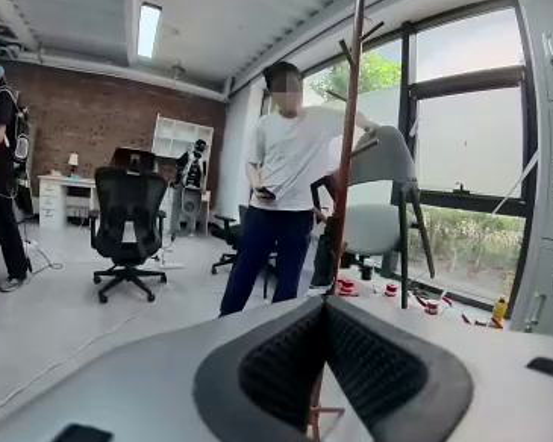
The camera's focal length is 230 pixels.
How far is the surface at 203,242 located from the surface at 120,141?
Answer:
229.9 centimeters
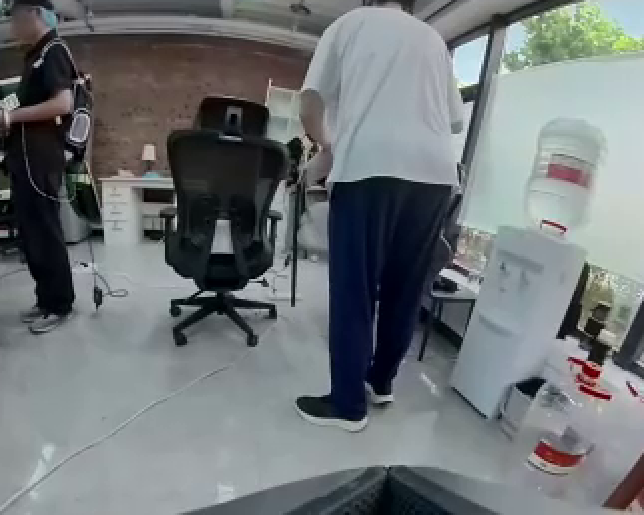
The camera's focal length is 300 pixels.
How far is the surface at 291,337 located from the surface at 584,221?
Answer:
158.1 centimeters
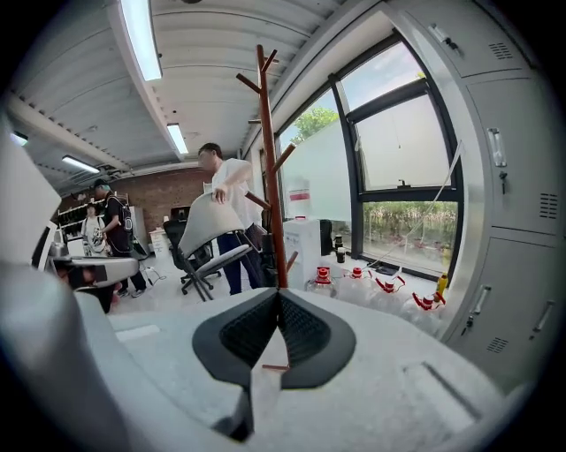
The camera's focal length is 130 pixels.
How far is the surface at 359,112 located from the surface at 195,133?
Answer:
315.1 centimeters
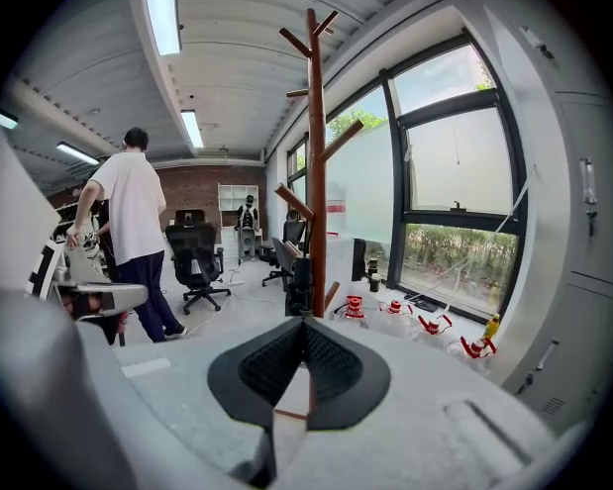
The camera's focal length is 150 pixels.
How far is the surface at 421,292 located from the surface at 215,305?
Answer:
210.7 centimeters
